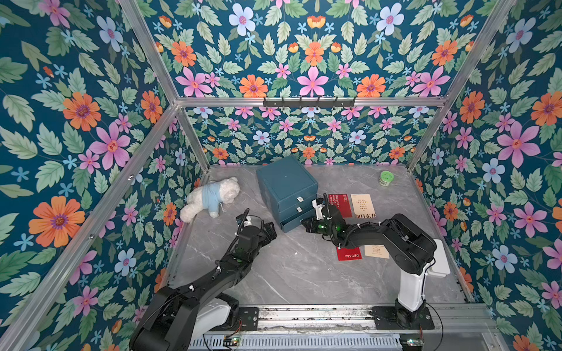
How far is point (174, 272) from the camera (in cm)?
88.0
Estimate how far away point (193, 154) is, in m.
1.15
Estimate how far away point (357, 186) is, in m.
1.14
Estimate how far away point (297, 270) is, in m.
0.86
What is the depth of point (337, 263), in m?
0.88
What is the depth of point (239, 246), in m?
0.68
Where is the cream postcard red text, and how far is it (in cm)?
(363, 205), 106.0 cm
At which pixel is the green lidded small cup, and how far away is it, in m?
(386, 177), 1.114 m
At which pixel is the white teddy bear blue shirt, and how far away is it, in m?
(210, 196), 0.993 m
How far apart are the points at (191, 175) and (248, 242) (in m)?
0.67
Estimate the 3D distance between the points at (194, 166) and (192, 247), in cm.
45.5
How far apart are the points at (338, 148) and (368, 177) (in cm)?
22.9
